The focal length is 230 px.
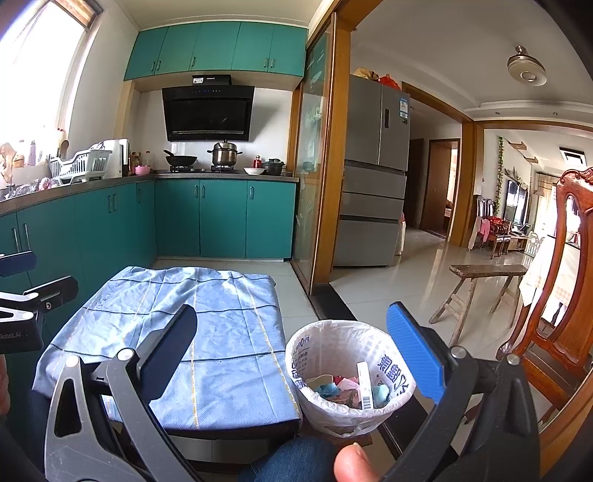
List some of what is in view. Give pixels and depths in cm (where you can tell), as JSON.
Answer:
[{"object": "wooden stool", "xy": [488, 270], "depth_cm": 98.5}, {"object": "blue checked cloth", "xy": [225, 337], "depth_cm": 43.2}, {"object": "grey fridge", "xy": [374, 174], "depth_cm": 189.9}, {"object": "white printed bag", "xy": [348, 375]}, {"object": "carved red chair", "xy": [560, 297]}]

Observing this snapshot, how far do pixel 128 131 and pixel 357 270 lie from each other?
9.140ft

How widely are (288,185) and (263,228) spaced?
43.1 cm

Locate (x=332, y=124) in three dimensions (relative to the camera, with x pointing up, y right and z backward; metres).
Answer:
(0.758, 0.255, -1.337)

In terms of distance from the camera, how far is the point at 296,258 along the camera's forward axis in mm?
1978

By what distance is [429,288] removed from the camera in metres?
1.792

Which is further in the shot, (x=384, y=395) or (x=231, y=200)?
(x=231, y=200)

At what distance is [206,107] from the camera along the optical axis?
5.914ft

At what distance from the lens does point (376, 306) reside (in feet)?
4.913

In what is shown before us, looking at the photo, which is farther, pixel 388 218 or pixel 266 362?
pixel 388 218

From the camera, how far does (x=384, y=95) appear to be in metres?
1.691

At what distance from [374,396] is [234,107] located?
2295mm

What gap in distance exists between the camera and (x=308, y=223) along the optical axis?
1.691 metres

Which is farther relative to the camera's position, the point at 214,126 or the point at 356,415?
the point at 214,126

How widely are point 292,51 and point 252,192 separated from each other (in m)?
1.462

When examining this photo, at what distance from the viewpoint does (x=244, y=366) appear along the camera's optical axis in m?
0.362

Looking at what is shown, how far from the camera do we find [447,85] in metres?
2.185

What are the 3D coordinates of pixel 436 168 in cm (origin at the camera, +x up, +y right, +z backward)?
(157.9, 313.7, -412.6)
